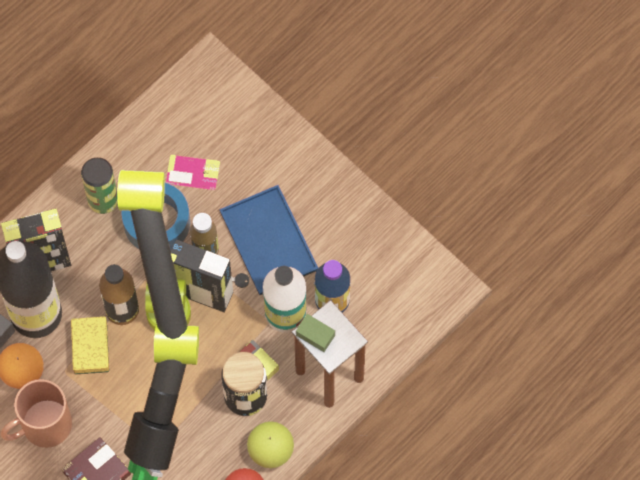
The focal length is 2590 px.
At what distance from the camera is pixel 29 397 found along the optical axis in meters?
4.251

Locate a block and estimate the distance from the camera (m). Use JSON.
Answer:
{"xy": [315, 333], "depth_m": 4.103}

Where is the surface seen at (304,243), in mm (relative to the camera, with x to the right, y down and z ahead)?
(-26, 6, 4387)

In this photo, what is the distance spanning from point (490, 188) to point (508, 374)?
40.4 cm

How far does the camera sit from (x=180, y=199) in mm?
4376

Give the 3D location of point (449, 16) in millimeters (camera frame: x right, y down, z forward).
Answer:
(275, -474, 5508)

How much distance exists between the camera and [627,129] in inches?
213.30

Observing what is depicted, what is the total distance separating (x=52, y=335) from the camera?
4.344m

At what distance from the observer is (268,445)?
420.5 cm

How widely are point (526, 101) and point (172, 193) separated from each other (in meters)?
1.278

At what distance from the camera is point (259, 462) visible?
4221 mm

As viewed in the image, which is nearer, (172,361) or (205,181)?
(172,361)

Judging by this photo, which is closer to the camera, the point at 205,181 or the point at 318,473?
the point at 205,181

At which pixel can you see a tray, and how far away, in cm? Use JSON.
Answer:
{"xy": [267, 235], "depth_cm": 440.2}

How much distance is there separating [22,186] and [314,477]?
86.8 cm

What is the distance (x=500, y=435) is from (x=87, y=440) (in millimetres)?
1176

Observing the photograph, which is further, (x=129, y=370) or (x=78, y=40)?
(x=78, y=40)

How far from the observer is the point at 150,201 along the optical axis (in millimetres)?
3701

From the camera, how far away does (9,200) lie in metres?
5.365
